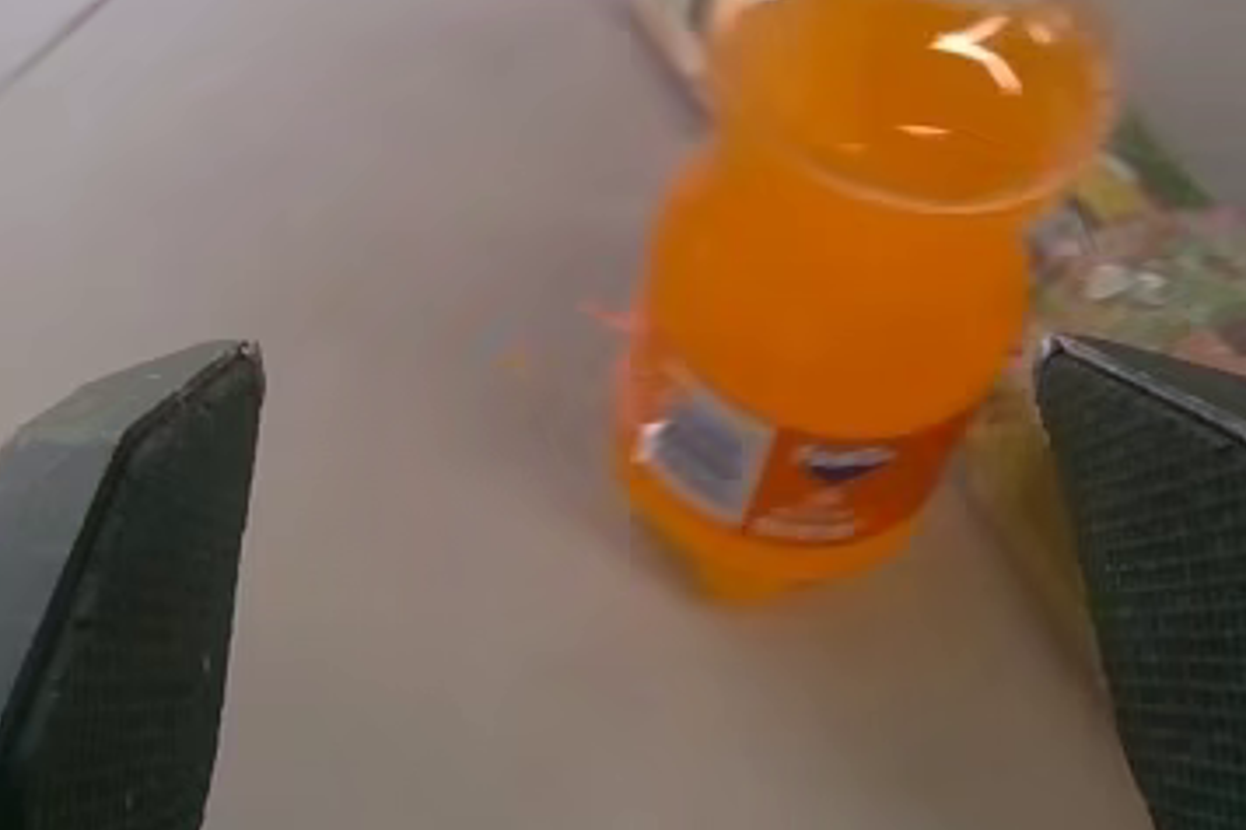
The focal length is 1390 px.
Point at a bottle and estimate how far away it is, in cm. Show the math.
Position in the image: (911, 57)
Edge pixels: (715, 116), (1042, 207)
Size in the image = sqrt((1042 - 715)**2 + (207 - 116)**2) = 339 px
Actual size ~ 4.4 cm
Distance from the camera = focal length * actual size / size in the image = 1390 * 4.4 / 339 = 18.0 cm
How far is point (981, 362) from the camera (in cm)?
20.2
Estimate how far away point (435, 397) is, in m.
0.27
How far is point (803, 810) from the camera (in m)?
0.22
